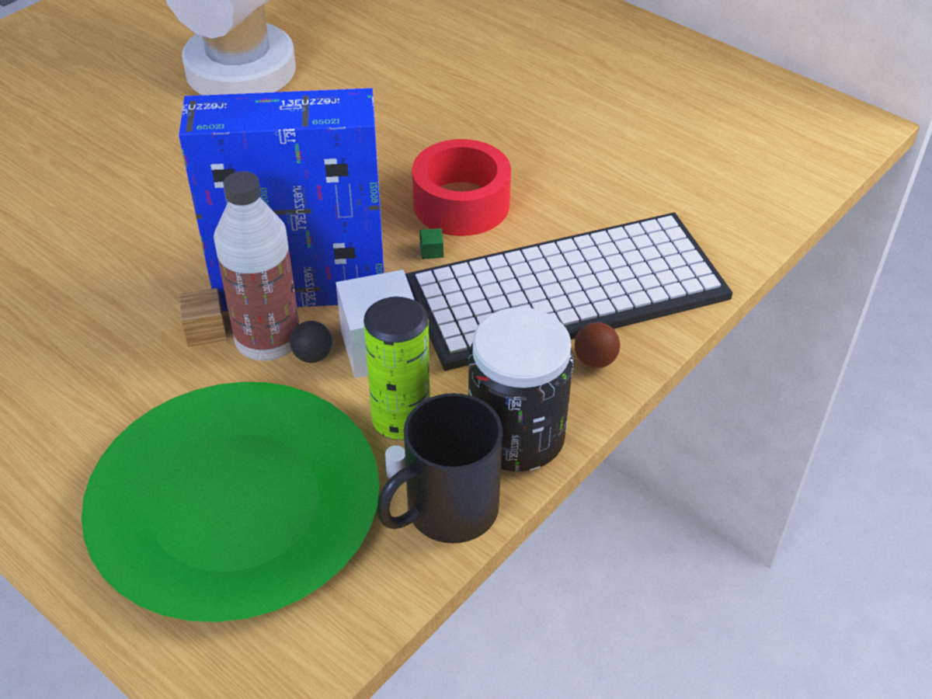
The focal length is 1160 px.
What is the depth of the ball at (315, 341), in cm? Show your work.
Real size ≈ 3.9 cm
Edge pixels: (290, 341), (332, 341)
Size in the image = 332 - 290 = 42 px
Depth = focal length · real size / size in the image = 1160 · 3.9 / 42 = 107.7 cm
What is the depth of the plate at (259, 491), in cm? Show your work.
Real size ≈ 24.5 cm
Edge pixels: (87, 549), (373, 454)
Size in the image = √((373 - 87)² + (549 - 454)²) = 301 px
Depth = focal length · real size / size in the image = 1160 · 24.5 / 301 = 94.4 cm
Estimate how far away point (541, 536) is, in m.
2.086
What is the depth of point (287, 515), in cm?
96.9
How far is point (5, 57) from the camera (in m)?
1.446
